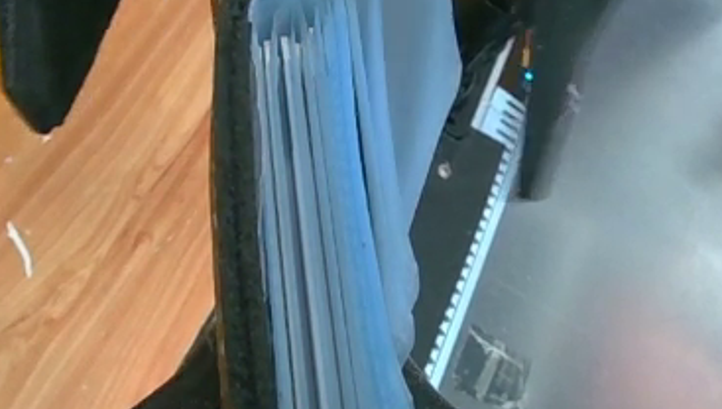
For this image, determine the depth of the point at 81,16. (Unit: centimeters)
12.9 cm
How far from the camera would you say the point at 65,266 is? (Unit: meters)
0.473 m
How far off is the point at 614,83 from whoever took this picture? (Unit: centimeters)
73.8 cm
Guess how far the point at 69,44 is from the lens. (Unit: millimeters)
127 mm
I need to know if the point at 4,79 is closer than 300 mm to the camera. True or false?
True
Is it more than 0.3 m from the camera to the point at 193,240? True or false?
True
